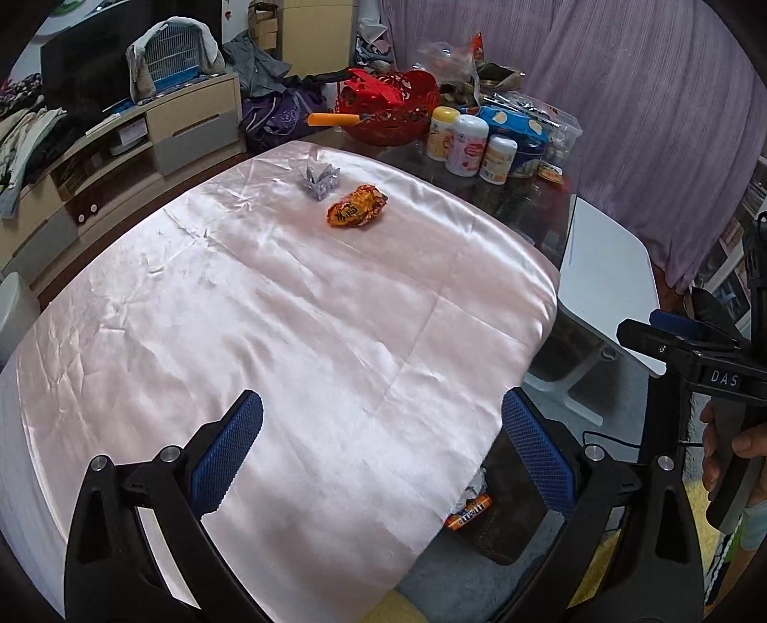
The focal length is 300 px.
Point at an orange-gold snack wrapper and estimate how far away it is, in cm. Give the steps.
Position in the image: (360, 206)
Edge pixels: (332, 226), (380, 193)
Span in the image = sqrt((380 - 332)^2 + (226 - 193)^2) = 58 px
True span: about 6.8 cm
Distance from the camera = focal length * true span / span in the image = 300 * 6.8 / 58 = 35.2 cm
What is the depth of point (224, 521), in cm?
14.5
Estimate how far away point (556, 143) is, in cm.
58.5
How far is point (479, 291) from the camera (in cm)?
29.7
